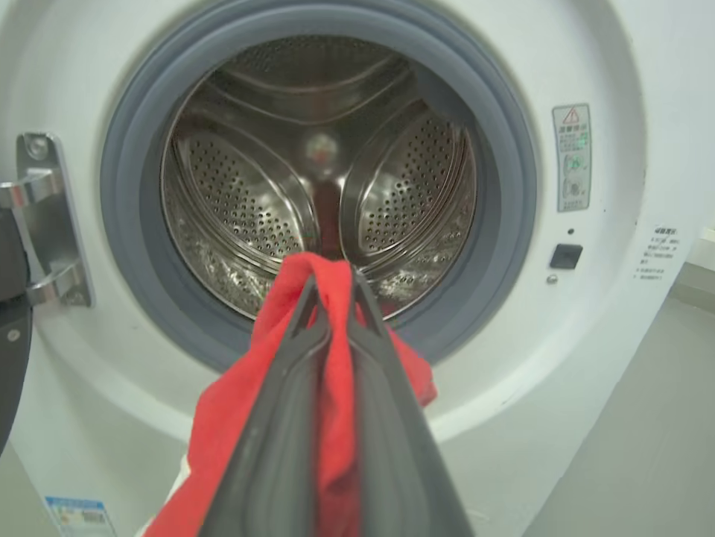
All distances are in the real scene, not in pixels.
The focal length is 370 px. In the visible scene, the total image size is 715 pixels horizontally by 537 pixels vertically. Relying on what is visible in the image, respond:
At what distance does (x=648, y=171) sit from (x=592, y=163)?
0.037 m

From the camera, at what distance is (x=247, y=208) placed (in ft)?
2.254

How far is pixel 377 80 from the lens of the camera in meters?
0.581

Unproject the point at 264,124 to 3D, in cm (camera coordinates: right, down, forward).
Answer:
(-15.8, -24.5, 60.7)

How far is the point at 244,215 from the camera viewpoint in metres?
0.693

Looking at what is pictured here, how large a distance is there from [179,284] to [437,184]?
0.502m

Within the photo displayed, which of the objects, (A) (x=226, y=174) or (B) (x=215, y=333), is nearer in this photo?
(B) (x=215, y=333)

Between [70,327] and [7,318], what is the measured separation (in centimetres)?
7.4

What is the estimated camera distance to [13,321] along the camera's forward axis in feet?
0.795

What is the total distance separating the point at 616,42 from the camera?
230mm

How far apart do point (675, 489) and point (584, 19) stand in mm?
836

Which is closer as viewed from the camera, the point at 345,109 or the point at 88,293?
the point at 88,293

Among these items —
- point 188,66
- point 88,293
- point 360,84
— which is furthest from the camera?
point 360,84

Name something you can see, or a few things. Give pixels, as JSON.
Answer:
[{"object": "red garment", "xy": [335, 403]}]

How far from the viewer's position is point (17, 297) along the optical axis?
0.800 ft

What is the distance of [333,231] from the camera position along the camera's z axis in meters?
0.708

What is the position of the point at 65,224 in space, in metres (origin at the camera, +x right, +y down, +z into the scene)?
(-0.227, -0.034, 0.269)

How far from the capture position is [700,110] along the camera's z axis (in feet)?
0.815
